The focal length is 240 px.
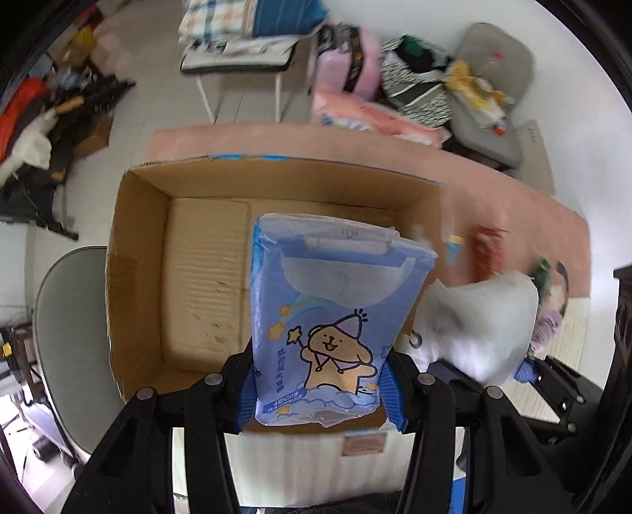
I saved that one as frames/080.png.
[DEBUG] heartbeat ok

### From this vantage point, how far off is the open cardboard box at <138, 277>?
21 cm

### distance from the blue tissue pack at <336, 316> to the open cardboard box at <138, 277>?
23 cm

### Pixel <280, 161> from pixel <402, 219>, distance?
17 cm

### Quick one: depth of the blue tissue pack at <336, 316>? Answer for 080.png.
9 cm

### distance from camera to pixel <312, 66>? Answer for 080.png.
82 cm

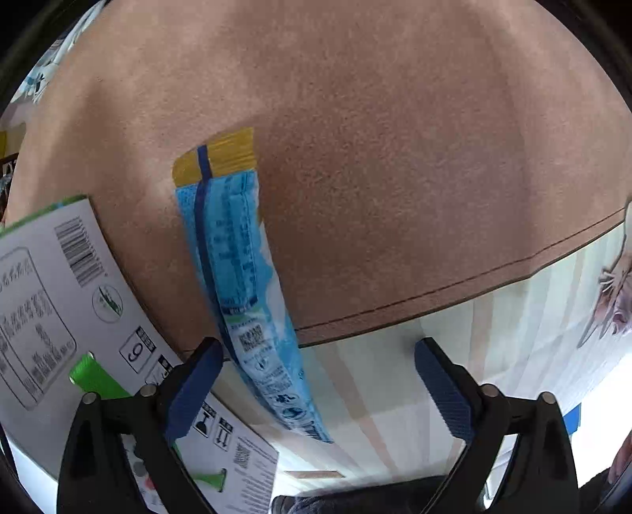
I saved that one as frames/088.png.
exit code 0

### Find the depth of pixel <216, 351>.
10 cm

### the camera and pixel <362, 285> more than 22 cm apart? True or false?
false

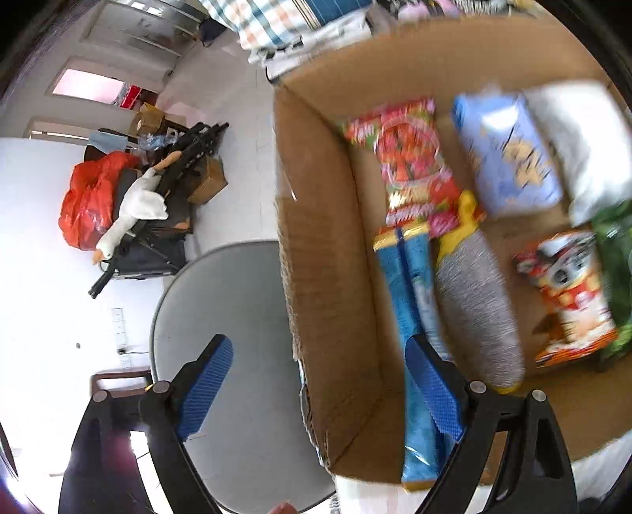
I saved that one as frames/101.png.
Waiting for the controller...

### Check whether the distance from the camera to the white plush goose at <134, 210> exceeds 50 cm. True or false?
true

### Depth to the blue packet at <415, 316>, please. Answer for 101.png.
13 cm

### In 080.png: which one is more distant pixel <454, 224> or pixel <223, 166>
pixel <454, 224>

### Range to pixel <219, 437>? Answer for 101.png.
20 cm

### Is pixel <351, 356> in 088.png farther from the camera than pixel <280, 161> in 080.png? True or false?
false

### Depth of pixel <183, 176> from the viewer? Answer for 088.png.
7 cm

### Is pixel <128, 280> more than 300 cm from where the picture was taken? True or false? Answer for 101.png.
false

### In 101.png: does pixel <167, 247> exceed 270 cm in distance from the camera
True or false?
false

